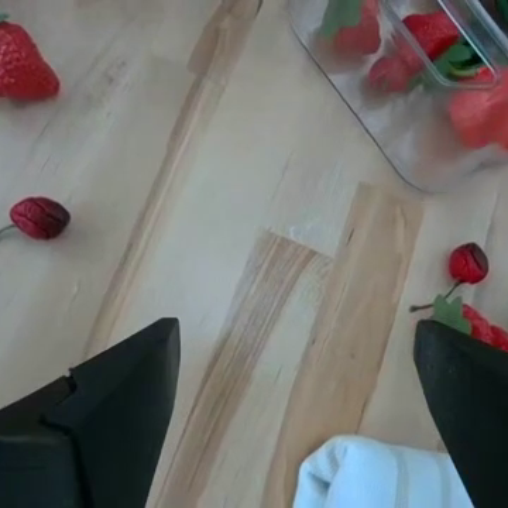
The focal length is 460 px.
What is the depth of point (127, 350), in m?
0.086
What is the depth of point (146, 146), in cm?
23.0
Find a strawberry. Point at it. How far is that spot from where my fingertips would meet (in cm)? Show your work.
Where the fingertips would meet: at (300, 338), depth ≈ 11.0 cm
Strawberry: at (14, 72), depth ≈ 19.6 cm
Forward = object depth − fingertip depth = 19.6 − 11.0 = 8.6 cm
Right of the fingertips ≈ -11.5 cm
Down from the fingertips ≈ -10.0 cm
Straight-line distance = √(forward² + right² + down²) = √(8.6² + (-11.5)² + (-10.0)²) = 17.5 cm
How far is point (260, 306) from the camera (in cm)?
23.2
